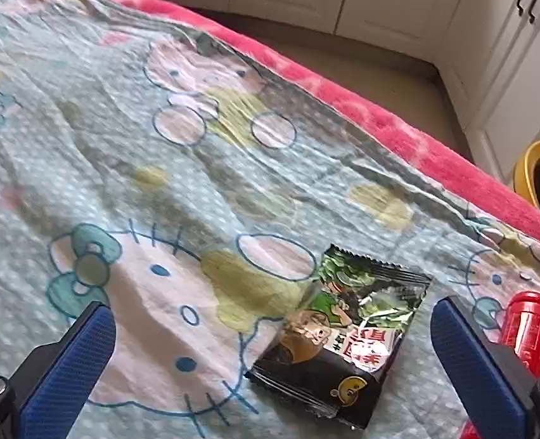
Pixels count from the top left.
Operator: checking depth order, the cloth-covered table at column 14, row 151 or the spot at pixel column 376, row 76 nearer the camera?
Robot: cloth-covered table at column 14, row 151
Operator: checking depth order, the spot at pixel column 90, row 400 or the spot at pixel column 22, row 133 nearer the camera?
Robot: spot at pixel column 90, row 400
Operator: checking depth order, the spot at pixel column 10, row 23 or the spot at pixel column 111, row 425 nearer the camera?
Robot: spot at pixel column 111, row 425
